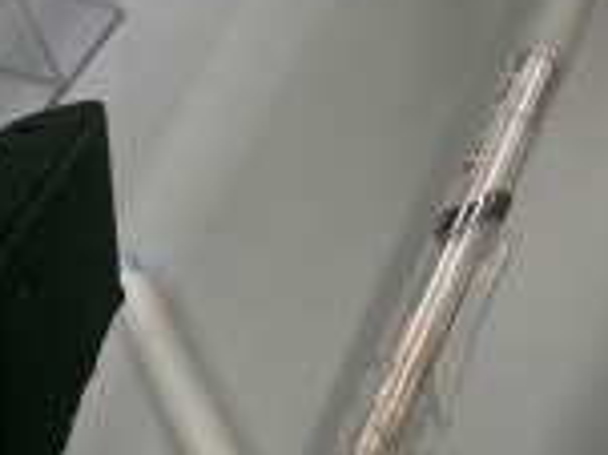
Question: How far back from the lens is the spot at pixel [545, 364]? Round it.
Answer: Looks like 9 in.

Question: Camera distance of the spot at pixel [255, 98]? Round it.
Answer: It's 11 in away.

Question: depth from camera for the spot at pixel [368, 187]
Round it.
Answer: Roughly 10 in.

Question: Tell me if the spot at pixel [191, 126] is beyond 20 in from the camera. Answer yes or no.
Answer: no

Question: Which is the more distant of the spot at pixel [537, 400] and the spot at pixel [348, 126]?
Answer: The more distant is the spot at pixel [348, 126].

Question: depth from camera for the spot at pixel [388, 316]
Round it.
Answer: I'd estimate 9 in.

